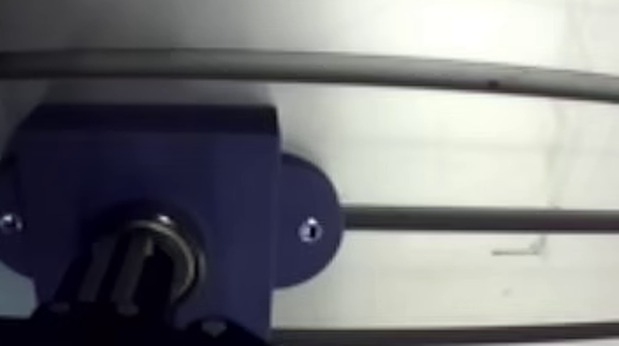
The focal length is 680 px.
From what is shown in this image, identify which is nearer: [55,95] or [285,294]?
[55,95]

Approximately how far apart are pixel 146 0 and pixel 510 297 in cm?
16.5

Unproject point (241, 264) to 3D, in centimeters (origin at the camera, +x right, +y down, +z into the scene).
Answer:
(-2.0, 2.7, 19.6)

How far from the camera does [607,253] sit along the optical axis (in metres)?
0.238

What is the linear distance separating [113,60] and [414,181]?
103 mm

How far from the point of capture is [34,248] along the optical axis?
0.190 meters

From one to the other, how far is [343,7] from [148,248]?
0.089 metres

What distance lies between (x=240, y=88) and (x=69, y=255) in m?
0.072

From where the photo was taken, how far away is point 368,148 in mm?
213

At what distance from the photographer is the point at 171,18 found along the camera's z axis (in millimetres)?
191

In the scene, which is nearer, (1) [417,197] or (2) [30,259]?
(2) [30,259]

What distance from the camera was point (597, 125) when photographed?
0.217 m

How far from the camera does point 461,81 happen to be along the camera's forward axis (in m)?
0.211

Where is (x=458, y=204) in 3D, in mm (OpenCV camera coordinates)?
(50, 10, 224)

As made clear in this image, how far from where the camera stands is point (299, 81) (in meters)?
0.203

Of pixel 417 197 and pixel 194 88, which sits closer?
pixel 194 88

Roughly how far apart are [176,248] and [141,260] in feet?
0.078

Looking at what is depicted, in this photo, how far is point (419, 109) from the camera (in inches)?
8.25

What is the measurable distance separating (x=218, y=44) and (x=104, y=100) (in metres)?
0.039

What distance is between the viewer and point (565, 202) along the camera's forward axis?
228 mm

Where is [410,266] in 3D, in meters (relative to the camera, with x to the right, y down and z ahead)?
(0.035, 0.032, 0.232)

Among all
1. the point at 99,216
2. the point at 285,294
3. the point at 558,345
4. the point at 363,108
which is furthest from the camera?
the point at 558,345

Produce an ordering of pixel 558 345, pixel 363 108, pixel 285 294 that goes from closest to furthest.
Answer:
pixel 363 108, pixel 285 294, pixel 558 345
